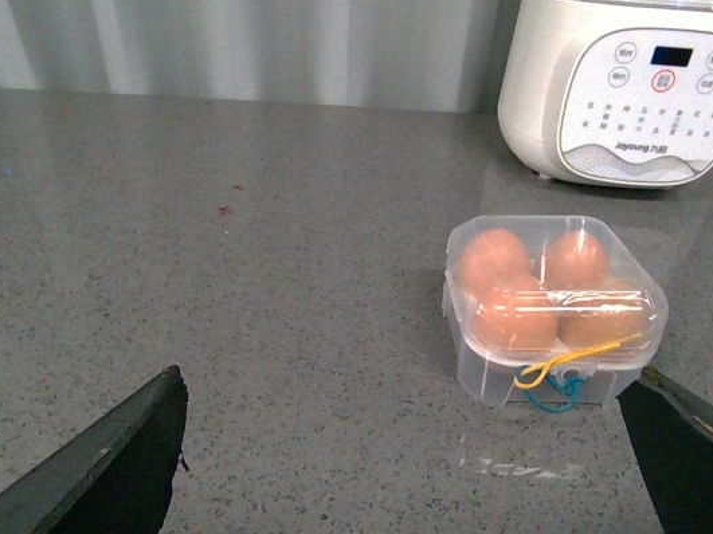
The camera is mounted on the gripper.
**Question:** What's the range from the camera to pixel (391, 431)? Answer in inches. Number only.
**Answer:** 9.8

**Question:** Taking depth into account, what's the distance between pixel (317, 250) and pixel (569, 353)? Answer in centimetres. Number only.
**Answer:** 20.3

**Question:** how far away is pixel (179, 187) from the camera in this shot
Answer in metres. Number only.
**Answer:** 0.486

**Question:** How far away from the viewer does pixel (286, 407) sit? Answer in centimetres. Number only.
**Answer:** 25.9

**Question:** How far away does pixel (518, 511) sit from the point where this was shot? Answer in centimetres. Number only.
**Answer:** 21.6

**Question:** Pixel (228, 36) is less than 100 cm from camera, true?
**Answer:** yep

